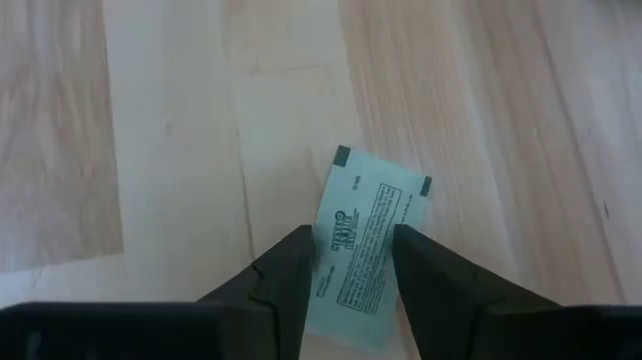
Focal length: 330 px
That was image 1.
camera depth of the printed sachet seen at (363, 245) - 3.7 inches
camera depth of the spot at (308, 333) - 3.6 inches
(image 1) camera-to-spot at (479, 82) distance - 3.9 inches
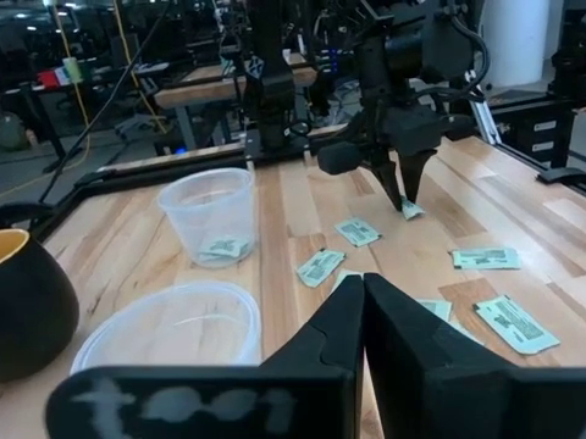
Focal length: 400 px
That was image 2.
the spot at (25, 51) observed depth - 153.8 inches
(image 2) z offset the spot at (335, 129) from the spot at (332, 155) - 13.1 inches
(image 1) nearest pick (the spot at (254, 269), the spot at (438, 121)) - The spot at (254, 269)
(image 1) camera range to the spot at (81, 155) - 3.7 inches
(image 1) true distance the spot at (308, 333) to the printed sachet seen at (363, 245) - 1.1 inches
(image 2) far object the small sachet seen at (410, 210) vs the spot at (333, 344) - The small sachet seen at (410, 210)
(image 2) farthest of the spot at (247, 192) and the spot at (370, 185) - The spot at (370, 185)
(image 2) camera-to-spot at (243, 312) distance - 10.1 inches
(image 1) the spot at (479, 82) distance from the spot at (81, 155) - 4.8 inches
